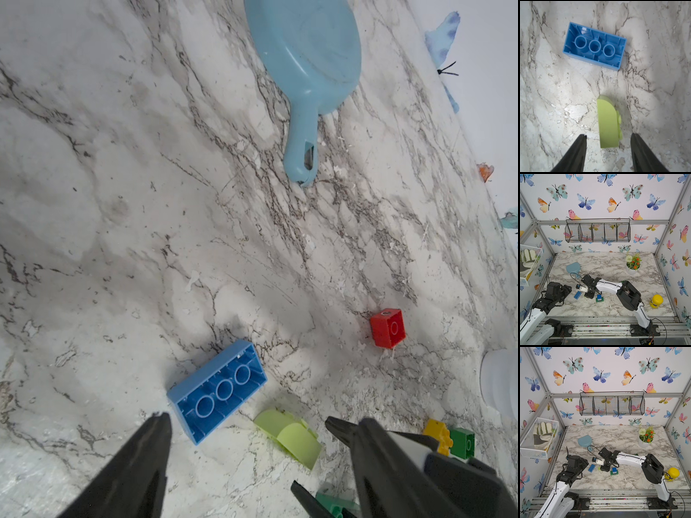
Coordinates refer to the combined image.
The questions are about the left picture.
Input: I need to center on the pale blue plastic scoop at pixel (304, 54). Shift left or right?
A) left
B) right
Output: B
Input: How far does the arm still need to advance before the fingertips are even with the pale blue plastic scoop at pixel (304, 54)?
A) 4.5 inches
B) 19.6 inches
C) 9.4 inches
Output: C
